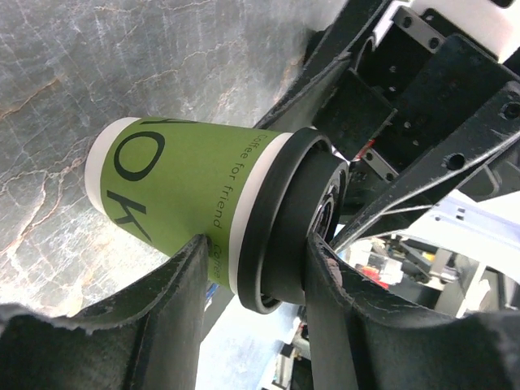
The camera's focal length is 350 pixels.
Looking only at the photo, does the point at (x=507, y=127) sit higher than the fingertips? Yes.
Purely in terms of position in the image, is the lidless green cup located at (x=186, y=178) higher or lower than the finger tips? In the image, the lidless green cup located at (x=186, y=178) appears higher than the finger tips.
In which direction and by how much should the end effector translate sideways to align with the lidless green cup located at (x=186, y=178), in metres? Maybe 0.028m left.
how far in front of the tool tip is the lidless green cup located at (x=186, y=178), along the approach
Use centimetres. 1.9cm ahead.
